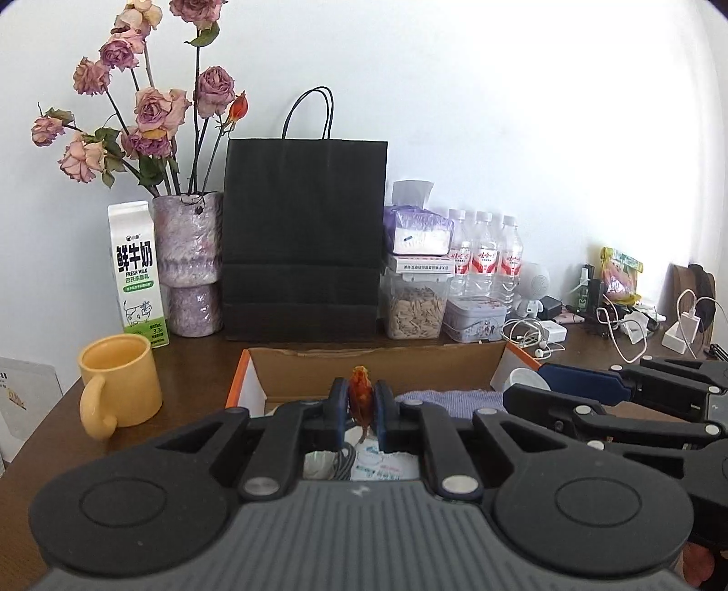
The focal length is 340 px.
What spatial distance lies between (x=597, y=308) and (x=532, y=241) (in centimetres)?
23.7

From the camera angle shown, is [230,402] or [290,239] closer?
[230,402]

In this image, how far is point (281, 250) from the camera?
516 millimetres

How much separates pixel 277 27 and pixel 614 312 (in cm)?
99.3

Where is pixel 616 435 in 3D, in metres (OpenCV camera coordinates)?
(0.100, 0.052, 0.098)

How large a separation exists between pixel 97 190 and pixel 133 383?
48.7cm

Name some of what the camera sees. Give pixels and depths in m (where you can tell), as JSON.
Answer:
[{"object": "box", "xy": [378, 371], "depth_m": 0.395}, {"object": "bag", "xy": [303, 237], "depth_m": 0.514}, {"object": "table", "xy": [55, 437]}, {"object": "mug", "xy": [121, 380], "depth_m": 0.282}]

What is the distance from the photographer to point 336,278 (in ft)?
1.76

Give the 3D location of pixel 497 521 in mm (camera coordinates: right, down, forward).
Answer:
(24, 38, 47)

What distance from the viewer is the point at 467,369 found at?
417 mm

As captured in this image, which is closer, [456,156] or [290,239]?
[290,239]

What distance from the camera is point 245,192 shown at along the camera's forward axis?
482mm

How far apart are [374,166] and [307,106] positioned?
19.6 centimetres

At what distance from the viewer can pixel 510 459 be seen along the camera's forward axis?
6.5 centimetres

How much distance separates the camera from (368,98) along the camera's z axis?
55.3 centimetres

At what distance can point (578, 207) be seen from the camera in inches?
27.11

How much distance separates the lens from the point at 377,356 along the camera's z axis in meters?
0.39

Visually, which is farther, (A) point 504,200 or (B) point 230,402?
(A) point 504,200
